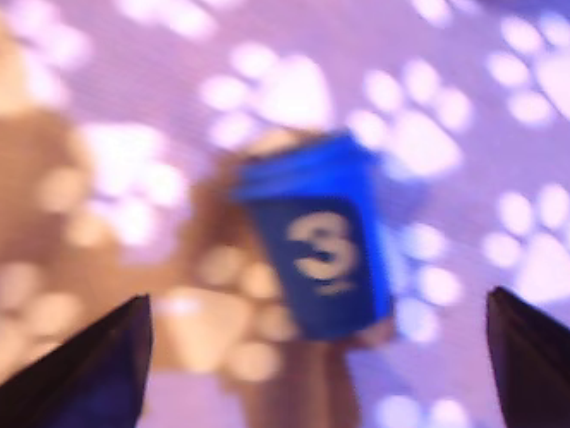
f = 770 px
Prompt: the depth at the surface at column 546, row 267?
(a) 0.338 meters (b) 0.128 meters (c) 0.078 meters (d) 0.208 meters
Response: (d)

Prompt: Given 0.3 meters, is the surface at column 380, row 349 nearer the camera than that?
(a) Yes (b) No
Response: (a)

Prompt: Check whether the distance from the camera to the surface at column 383, row 231 exceeds 0.27 meters.
(a) Yes (b) No
Response: (b)

Prompt: Give the depth of the surface at column 157, row 219 relative to the camera.
(a) 0.195 meters (b) 0.091 meters (c) 0.415 meters (d) 0.043 meters
Response: (a)

Prompt: Tell me how far into the scene the surface at column 162, row 346 sits, measured from the camera.
(a) 0.092 meters (b) 0.275 meters (c) 0.191 meters (d) 0.133 meters
Response: (c)

Prompt: How far is the surface at column 466, row 109 from where the picture was taken?
(a) 0.210 meters (b) 0.032 meters (c) 0.112 meters (d) 0.060 meters
Response: (a)

Prompt: Please report the distance between the lens and the surface at column 249, row 368.
(a) 0.194 meters (b) 0.107 meters
Response: (a)

